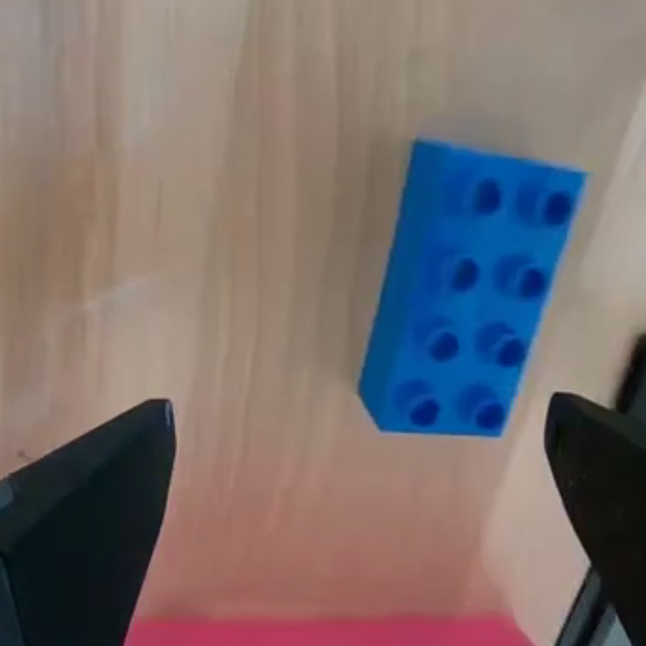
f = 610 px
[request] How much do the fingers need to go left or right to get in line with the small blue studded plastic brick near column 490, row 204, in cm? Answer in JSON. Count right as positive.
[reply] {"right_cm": 2.7}
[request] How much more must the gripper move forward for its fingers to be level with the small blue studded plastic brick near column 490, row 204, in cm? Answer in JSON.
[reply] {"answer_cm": 2.6}
